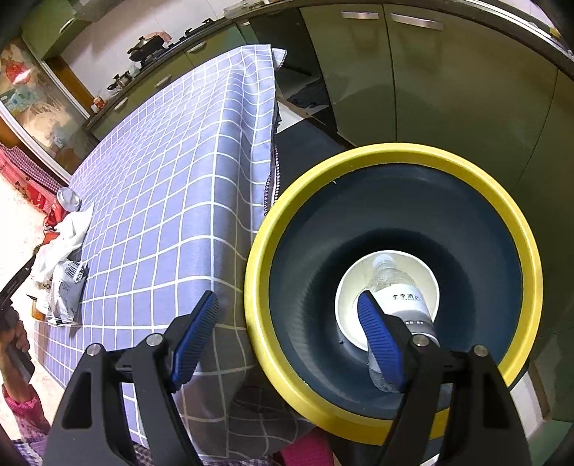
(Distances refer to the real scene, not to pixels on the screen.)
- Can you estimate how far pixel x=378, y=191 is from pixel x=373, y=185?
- 0.008 m
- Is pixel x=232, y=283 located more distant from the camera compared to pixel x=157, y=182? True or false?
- False
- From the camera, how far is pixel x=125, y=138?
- 0.368 m
